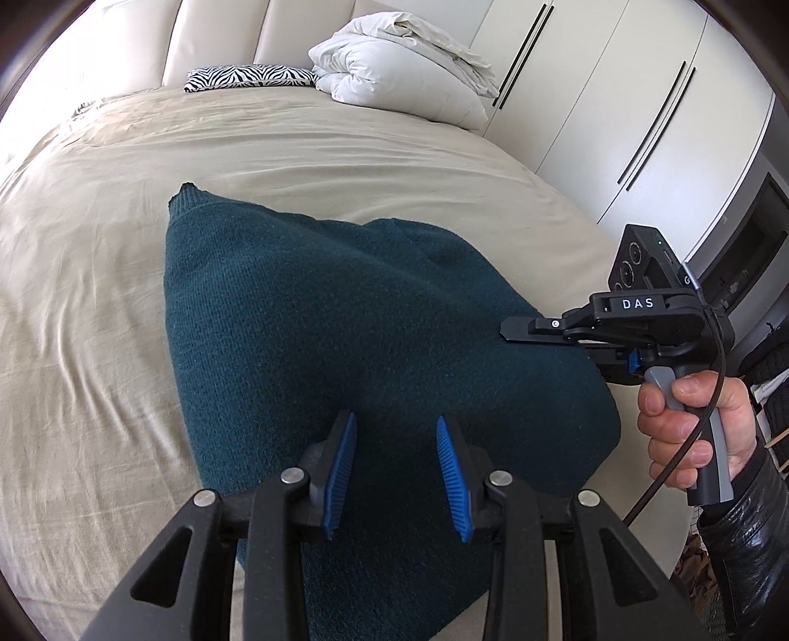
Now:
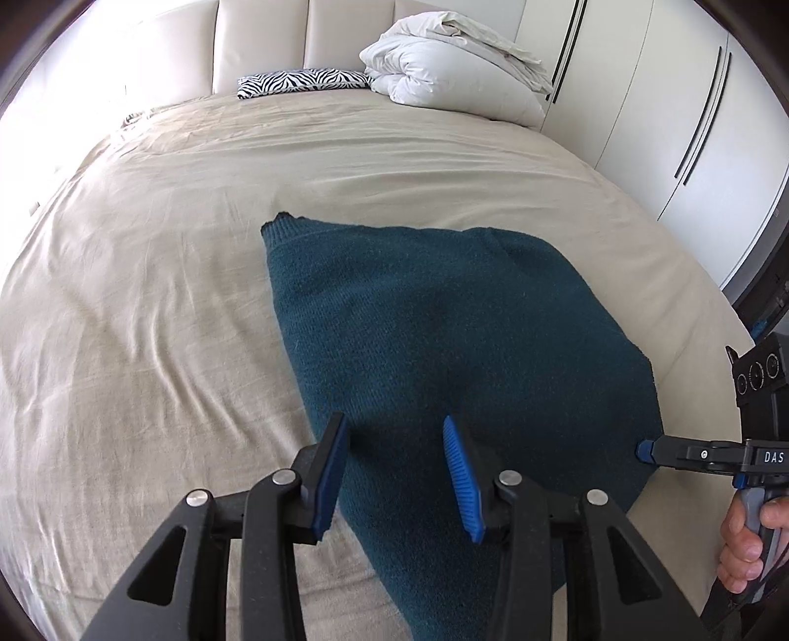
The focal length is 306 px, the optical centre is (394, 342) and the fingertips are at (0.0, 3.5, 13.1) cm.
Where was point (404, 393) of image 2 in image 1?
[272, 385]
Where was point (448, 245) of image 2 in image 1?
[346, 236]
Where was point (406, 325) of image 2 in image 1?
[284, 304]
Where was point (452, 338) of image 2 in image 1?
[336, 323]
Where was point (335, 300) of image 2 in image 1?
[215, 273]
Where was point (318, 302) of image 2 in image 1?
[199, 278]
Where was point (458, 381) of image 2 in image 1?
[332, 377]
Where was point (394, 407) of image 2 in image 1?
[260, 401]
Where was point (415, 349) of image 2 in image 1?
[290, 334]
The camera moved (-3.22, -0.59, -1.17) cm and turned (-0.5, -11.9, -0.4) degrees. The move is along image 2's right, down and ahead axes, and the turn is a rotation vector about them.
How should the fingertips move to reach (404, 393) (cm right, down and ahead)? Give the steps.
Match in image 1: (272, 385)
Lens distortion: too large to triangulate
Estimated depth: about 13.6 cm
Right of the camera = (x - centre x) * depth / focal length = (404 - 394) * 13.6 / 306 = 0.4 cm
Down from the camera = (y - centre y) * depth / focal length = (393 - 342) * 13.6 / 306 = 2.3 cm
Offset = (right, down, depth) - fingertips = (0.4, 2.3, 13.6) - (0.0, 3.5, 13.1) = (0.4, -1.2, 0.5) cm
Is that point where the fingertips would close? maybe
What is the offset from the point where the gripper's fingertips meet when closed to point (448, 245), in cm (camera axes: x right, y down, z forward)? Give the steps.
Match in image 1: (346, 236)
Lens distortion: too large to triangulate
Estimated depth: about 21.8 cm
Right of the camera: about 4.0 cm
Down from the camera: about -7.3 cm
Offset = (right, down, depth) - fingertips = (4.0, -7.3, 21.8) - (0.0, 3.5, 13.1) = (4.0, -10.8, 8.7) cm
Is that point where the fingertips would close? no
